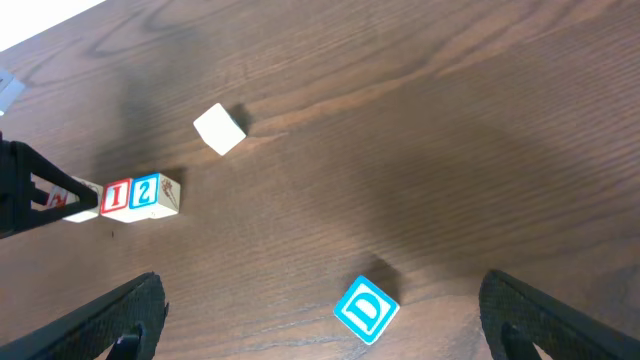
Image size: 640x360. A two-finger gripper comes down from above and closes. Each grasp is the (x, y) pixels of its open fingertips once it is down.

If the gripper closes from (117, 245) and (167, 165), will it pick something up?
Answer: Yes

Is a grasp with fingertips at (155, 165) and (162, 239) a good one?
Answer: Yes

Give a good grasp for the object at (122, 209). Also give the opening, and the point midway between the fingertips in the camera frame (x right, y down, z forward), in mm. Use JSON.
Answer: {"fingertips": [[136, 241], [154, 171]], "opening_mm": 69, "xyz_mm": [-161, 25, 304]}

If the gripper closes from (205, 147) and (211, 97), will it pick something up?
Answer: No

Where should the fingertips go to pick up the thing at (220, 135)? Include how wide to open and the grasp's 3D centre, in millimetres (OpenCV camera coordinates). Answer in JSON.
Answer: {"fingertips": [[203, 151], [247, 117]], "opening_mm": 54, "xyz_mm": [-87, -42, 310]}

